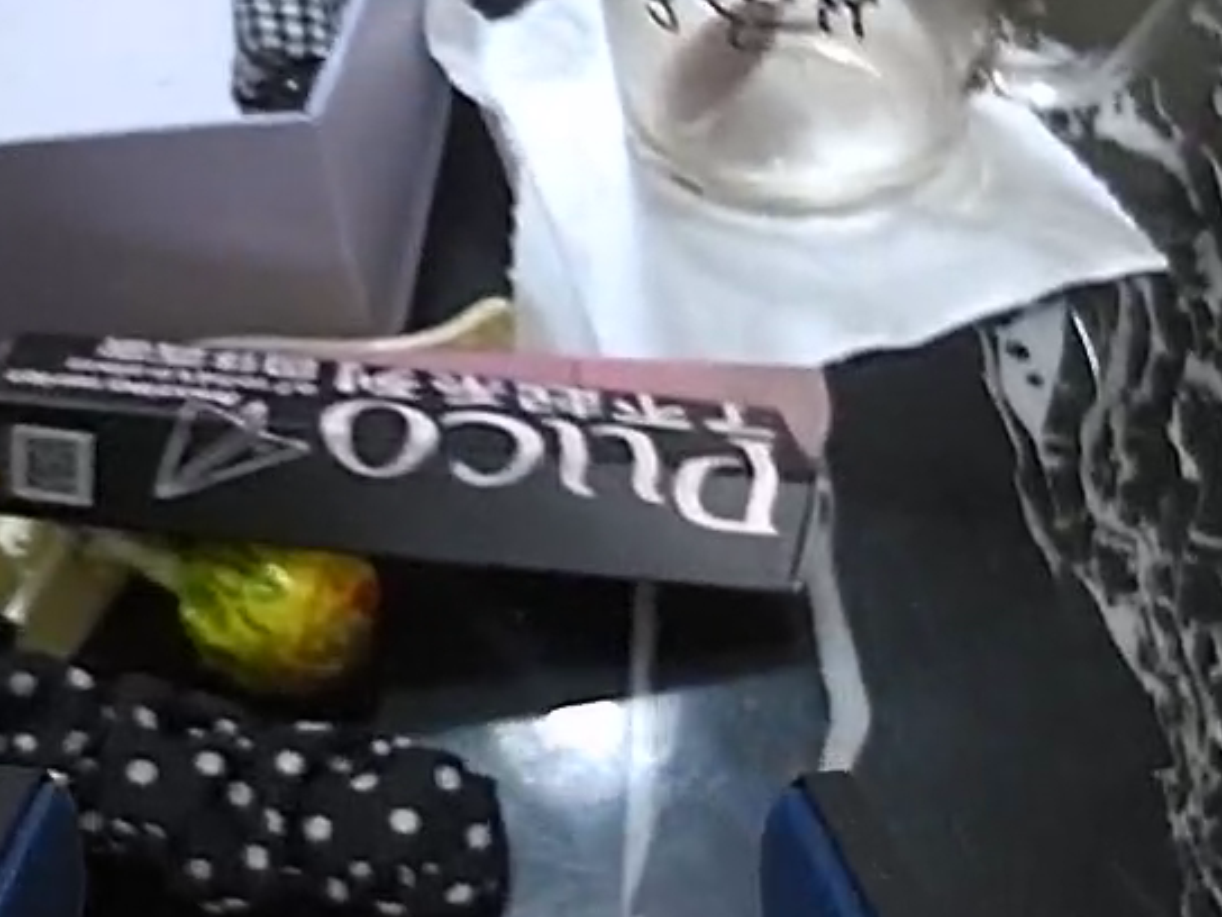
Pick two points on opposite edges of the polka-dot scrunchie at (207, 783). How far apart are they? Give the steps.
Actual size: about 2.4 cm
Edges: (124, 869), (179, 691)
Apparent size = sqrt((179 - 124)^2 + (869 - 691)^2) = 186 px
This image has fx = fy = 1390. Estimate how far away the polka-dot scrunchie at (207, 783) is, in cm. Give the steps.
Distance from the camera = focal length * actual size / apparent size = 1390 * 2.4 / 186 = 17.9 cm
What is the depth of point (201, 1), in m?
0.338
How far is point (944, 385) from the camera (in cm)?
22.5
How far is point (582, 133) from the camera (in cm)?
27.8
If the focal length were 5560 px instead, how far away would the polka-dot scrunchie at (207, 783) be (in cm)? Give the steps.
Distance from the camera = focal length * actual size / apparent size = 5560 * 2.4 / 186 = 71.7 cm
